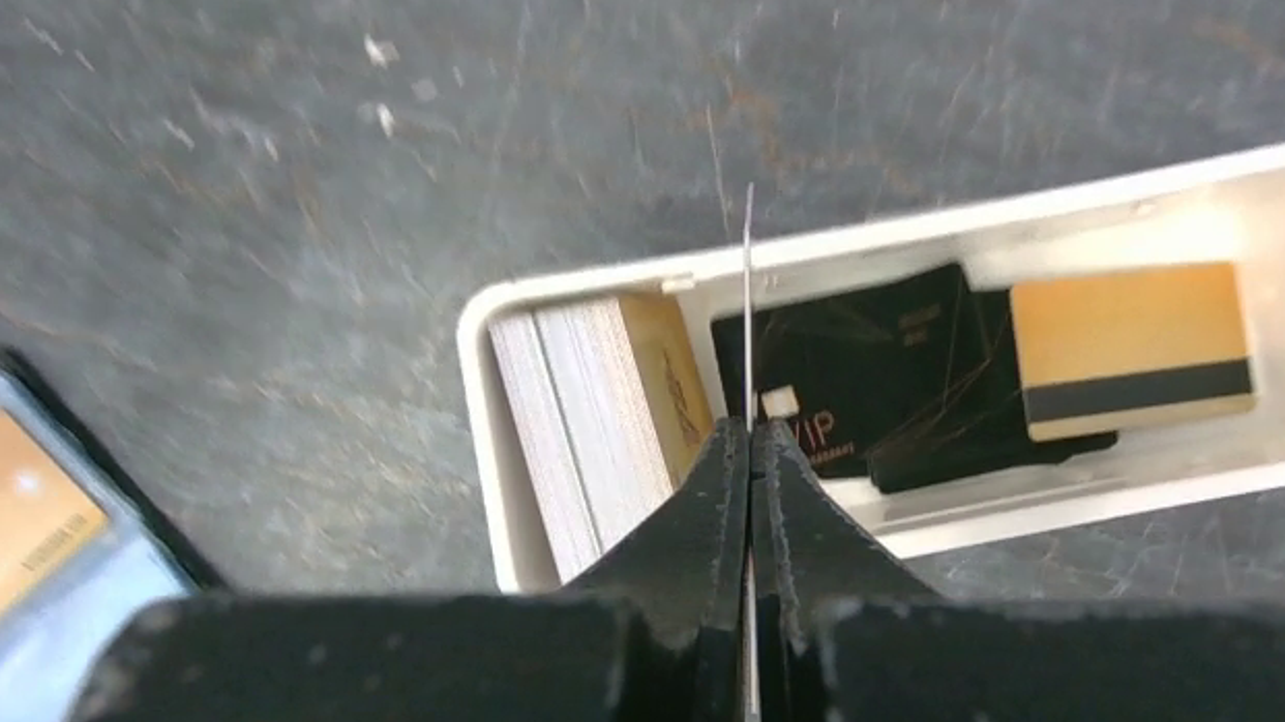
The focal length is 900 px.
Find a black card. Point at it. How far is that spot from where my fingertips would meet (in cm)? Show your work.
Where the fingertips would meet: at (751, 434), depth ≈ 15.0 cm
Black card: at (865, 350), depth ≈ 30.6 cm
Ahead = object depth - fingertip depth = 30.6 - 15.0 = 15.6 cm
Right of the fingertips ≈ 3.7 cm
Down from the fingertips ≈ -1.1 cm
Straight-line distance = √(ahead² + right² + down²) = √(15.6² + 3.7² + (-1.1)²) = 16.1 cm
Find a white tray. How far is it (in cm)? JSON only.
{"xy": [1273, 207], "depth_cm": 28.5}
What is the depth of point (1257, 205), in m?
0.289
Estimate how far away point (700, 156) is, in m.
0.322
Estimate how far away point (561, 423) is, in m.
0.261
